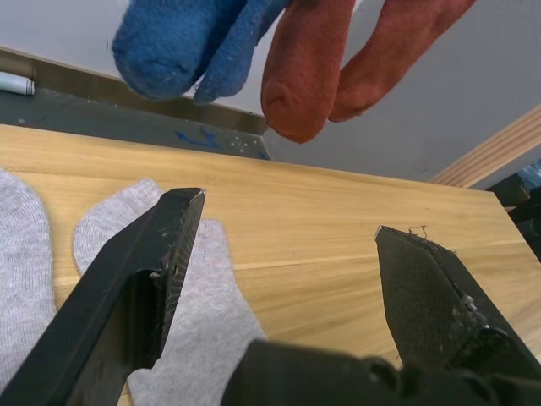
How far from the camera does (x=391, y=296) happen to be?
91 millimetres

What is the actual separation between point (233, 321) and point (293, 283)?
0.086 m

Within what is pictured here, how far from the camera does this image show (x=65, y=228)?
0.690 ft

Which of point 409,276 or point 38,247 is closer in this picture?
point 409,276

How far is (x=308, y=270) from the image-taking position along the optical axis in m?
0.313

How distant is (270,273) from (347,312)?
80 mm

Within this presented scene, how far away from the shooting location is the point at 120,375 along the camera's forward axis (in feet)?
0.202

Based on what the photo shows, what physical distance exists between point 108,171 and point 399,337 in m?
0.239

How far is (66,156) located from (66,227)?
67mm

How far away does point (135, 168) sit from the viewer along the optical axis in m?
0.266

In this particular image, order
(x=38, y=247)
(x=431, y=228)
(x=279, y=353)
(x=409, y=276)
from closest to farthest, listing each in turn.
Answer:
(x=279, y=353), (x=409, y=276), (x=38, y=247), (x=431, y=228)

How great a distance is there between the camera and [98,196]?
237mm

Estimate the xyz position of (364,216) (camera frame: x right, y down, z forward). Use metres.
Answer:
(0.114, 0.015, 0.398)

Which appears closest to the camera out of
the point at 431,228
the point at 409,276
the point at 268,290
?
the point at 409,276

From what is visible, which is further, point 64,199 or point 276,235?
point 276,235

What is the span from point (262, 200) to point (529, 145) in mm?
696

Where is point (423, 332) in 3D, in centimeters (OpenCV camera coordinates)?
(3.5, 2.9, 7.4)

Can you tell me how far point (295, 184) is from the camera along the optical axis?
38.1cm

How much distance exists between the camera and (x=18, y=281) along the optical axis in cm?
16.7

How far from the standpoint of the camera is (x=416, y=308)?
7.8 centimetres

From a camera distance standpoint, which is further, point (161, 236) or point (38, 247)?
point (38, 247)

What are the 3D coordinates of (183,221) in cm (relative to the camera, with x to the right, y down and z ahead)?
(-1.9, 0.4, 7.5)
